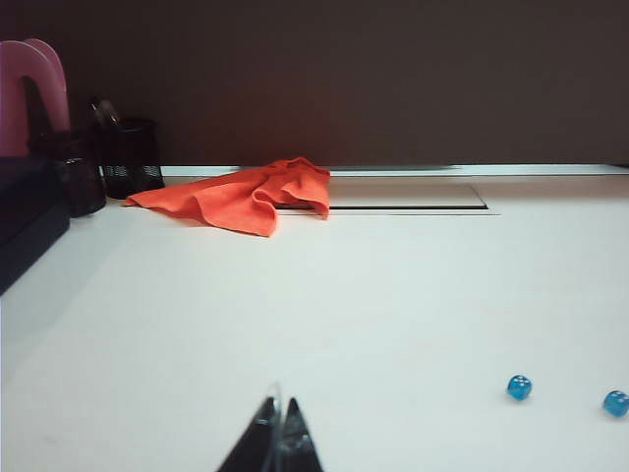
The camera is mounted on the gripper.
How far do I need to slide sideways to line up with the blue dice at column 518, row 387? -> right: 140 mm
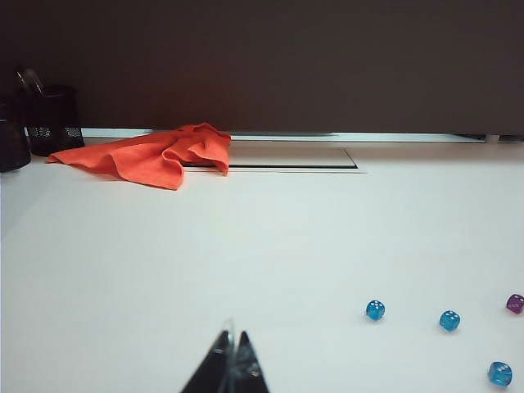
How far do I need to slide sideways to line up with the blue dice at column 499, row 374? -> right: 172 mm
